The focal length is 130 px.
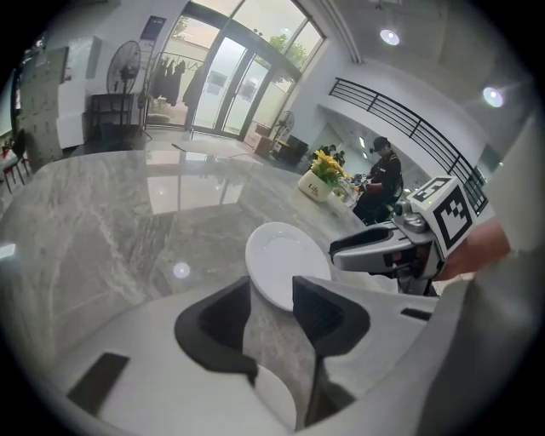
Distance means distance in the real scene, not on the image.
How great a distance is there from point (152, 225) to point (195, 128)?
11.881 ft

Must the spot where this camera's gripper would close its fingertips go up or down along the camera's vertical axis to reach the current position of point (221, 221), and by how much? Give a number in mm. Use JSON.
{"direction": "up", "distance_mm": 40}

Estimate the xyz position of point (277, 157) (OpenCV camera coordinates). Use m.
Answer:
(0.230, -1.781, 3.807)

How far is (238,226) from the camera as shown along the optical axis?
21.4 centimetres

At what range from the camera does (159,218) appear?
152mm

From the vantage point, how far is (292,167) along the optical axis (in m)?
3.99

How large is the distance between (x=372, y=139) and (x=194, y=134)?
534.1 cm

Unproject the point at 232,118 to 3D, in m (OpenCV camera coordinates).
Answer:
(-1.004, -2.593, 2.942)

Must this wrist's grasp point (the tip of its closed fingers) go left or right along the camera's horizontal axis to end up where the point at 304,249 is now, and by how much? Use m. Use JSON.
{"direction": "right", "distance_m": 0.060}

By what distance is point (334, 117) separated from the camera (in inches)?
153.55

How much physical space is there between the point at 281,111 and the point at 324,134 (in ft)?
8.78

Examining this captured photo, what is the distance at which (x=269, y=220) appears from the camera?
26.5 cm

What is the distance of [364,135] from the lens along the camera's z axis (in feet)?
11.44

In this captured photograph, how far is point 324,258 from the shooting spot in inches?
8.91

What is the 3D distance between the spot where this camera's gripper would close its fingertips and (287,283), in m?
0.08

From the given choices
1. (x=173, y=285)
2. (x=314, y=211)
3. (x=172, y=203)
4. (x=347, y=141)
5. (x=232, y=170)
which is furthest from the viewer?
(x=347, y=141)

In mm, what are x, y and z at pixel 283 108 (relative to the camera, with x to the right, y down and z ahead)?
(449, -3339, 3364)

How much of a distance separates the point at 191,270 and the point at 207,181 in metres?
0.19

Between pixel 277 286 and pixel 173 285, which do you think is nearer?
pixel 173 285

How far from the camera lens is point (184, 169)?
0.834 feet

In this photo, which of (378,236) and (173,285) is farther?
(378,236)

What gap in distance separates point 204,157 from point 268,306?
1.290 feet

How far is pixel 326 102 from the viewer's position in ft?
11.21

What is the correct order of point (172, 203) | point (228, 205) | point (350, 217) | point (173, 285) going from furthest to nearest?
1. point (350, 217)
2. point (228, 205)
3. point (172, 203)
4. point (173, 285)

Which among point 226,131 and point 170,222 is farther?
point 226,131

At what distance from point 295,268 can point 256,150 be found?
11.695ft

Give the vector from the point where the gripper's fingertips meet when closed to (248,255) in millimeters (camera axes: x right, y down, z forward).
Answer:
(-37, 3, 56)
